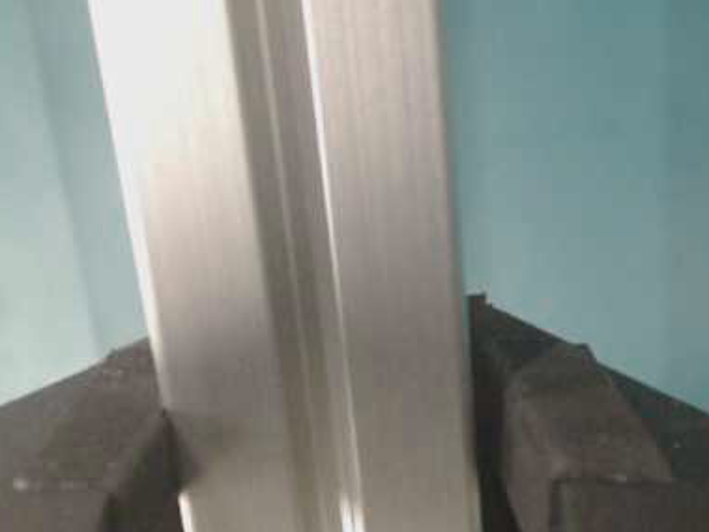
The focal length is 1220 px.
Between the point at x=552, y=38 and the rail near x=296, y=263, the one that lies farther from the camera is the point at x=552, y=38.
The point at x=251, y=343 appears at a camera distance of 112 millimeters.
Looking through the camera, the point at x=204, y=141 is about 107 millimeters away.
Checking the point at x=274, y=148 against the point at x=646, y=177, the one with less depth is the point at x=274, y=148.
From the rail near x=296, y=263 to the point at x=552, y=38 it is 375 millimeters.
